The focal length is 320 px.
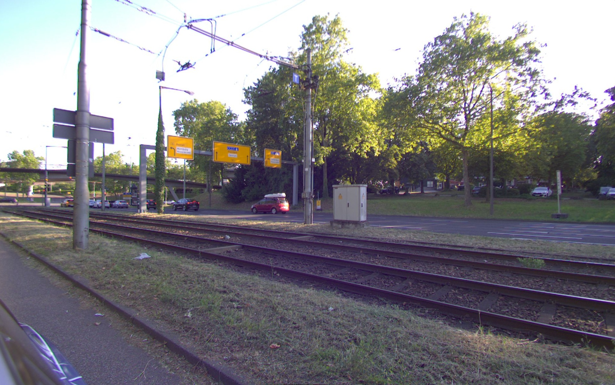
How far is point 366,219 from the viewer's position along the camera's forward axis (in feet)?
43.3

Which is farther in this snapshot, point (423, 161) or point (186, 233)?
point (423, 161)

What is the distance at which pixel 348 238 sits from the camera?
1166cm

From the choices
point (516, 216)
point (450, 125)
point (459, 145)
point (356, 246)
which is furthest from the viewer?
point (450, 125)

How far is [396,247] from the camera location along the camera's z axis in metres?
9.77

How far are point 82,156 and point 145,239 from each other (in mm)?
4607

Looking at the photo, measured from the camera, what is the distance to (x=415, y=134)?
31.8m

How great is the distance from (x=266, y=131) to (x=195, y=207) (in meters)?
14.5

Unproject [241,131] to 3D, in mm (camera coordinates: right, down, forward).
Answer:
(-10424, -9903, 54667)

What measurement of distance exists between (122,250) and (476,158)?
39663 mm

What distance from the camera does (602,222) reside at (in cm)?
1955

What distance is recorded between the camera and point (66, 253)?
25.5ft

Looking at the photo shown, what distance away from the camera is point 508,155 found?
32.3 metres

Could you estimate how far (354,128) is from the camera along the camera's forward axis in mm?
39300

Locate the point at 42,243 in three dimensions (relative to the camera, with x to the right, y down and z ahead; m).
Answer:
(-7.56, 1.45, 9.27)

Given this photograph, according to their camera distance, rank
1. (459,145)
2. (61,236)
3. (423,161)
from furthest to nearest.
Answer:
(423,161), (459,145), (61,236)

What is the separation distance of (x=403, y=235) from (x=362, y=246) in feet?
6.02

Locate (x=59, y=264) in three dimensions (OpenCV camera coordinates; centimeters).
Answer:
(-500, 145, 656)

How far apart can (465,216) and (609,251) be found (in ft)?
61.6

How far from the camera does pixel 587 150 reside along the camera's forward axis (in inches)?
2321

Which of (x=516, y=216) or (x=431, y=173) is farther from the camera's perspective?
(x=431, y=173)

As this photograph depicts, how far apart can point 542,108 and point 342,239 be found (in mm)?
22876
